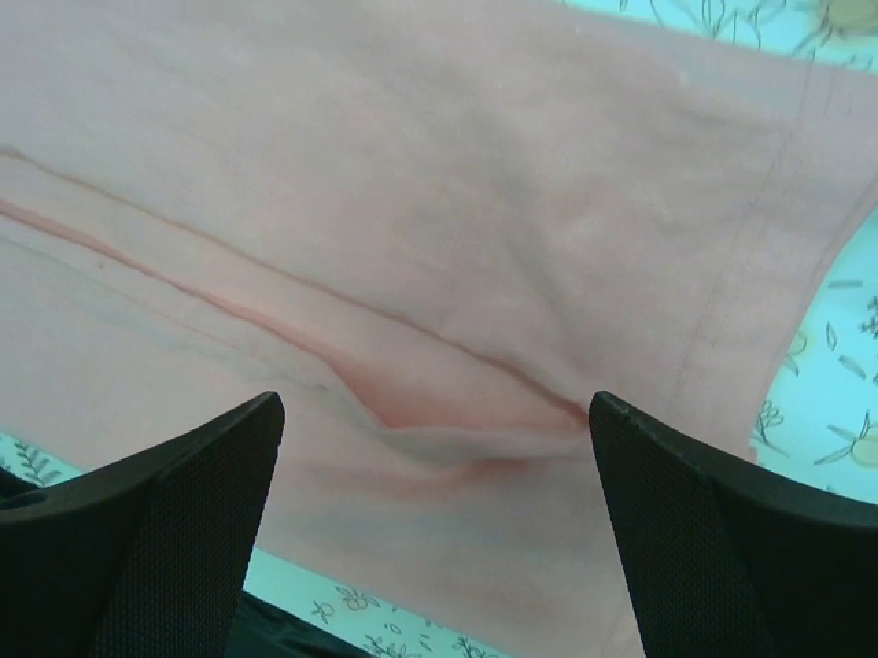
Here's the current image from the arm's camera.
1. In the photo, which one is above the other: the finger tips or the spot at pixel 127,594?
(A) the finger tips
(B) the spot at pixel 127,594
A
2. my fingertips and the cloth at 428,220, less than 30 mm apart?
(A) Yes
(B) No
B
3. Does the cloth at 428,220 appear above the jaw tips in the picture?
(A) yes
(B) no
A
